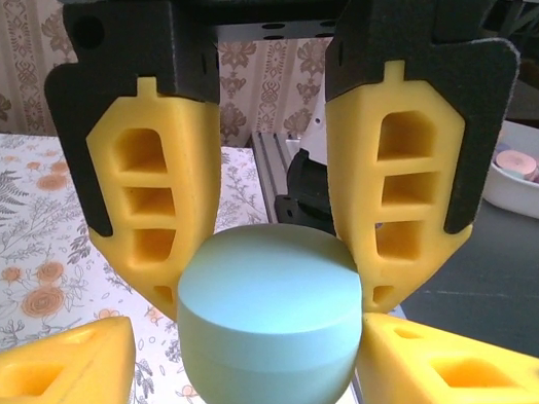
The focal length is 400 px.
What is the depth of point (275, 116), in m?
0.76
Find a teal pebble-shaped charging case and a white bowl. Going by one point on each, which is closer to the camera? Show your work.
Teal pebble-shaped charging case: pixel (268, 318), depth ~ 7.2 cm
White bowl: pixel (525, 197), depth ~ 62.9 cm
Compare the depths: 7.2 < 62.9
Answer: teal pebble-shaped charging case
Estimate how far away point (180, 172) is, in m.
0.08
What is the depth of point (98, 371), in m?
0.07
